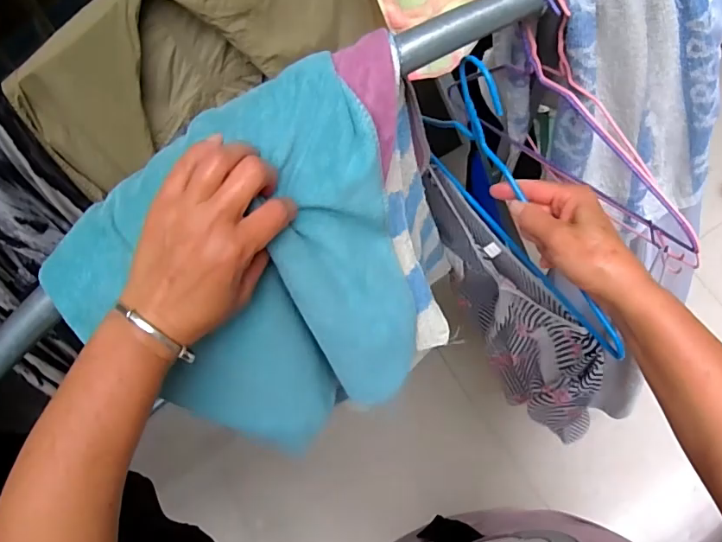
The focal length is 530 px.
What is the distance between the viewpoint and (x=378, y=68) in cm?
34.6

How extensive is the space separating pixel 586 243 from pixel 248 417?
0.346 meters

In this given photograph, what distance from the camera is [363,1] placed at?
2.628 ft

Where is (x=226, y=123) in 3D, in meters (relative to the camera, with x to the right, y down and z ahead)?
(-0.094, -0.095, 0.338)

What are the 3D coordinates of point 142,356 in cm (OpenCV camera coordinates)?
(-13.9, 4.9, 30.8)

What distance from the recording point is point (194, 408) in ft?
1.487

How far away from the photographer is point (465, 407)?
4.509ft

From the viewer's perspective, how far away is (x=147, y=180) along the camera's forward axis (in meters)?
0.344

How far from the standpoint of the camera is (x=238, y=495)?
5.026 ft

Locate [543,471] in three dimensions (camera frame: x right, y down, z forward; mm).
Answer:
(480, 557, 1326)

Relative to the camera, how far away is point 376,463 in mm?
1428

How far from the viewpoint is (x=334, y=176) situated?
361 millimetres

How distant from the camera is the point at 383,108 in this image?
14.11 inches
